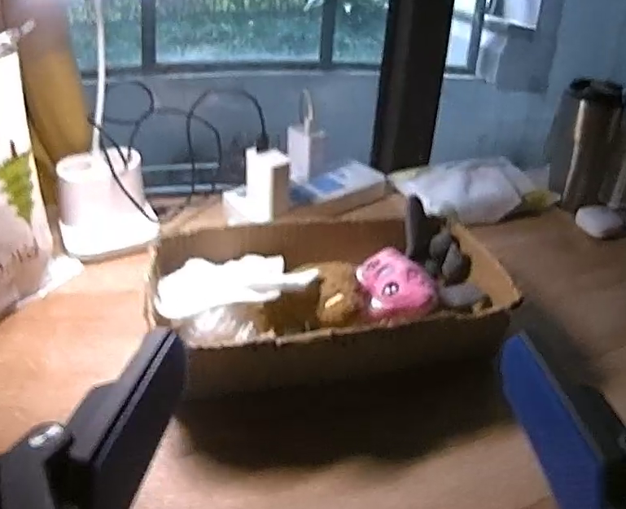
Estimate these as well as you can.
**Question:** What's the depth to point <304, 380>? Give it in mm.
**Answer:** Its depth is about 336mm.

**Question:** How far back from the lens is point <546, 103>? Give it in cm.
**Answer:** Looks like 218.2cm.

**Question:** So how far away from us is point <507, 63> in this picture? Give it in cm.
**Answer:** Looks like 213.1cm.

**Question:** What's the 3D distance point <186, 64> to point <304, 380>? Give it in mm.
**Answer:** They're about 468mm apart.

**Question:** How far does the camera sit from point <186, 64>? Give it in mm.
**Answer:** Estimated at 616mm.

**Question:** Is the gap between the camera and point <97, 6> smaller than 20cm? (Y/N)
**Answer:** N

